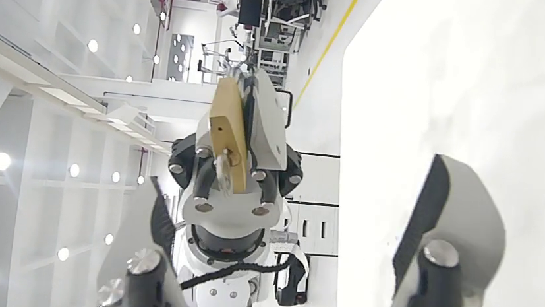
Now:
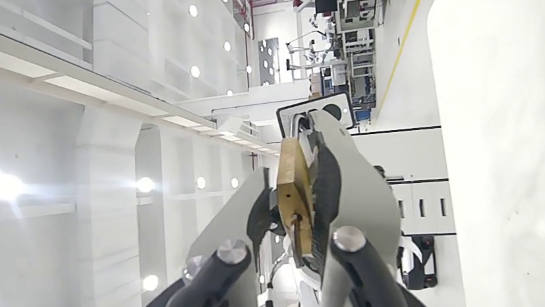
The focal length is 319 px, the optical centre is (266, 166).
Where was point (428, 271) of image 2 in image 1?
[300, 288]
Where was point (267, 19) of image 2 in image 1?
[186, 14]
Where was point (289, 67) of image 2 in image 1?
[200, 69]
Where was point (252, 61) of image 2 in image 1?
[162, 52]
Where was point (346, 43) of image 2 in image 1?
[261, 61]
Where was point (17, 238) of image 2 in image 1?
out of view
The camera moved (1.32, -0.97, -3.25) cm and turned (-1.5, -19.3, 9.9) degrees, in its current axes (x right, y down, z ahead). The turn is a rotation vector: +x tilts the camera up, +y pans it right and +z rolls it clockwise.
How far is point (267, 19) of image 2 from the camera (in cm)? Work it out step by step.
Match in image 1: (186, 14)
Lens distortion: small
Corrected for the turn = (186, 14) rotated by (1.5, 19.3, -9.9) degrees = (269, 16)
Parallax in y = 16 - 19 = -3 px, too small to triangulate
Depth by eye ~ 824.8 cm
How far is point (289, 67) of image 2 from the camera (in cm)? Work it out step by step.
Match in image 1: (200, 69)
Lens distortion: small
Corrected for the turn = (200, 69) rotated by (1.5, 19.3, -9.9) degrees = (292, 65)
Parallax in x = 292 - 289 = 3 px, too small to triangulate
Depth by eye ~ 751.3 cm
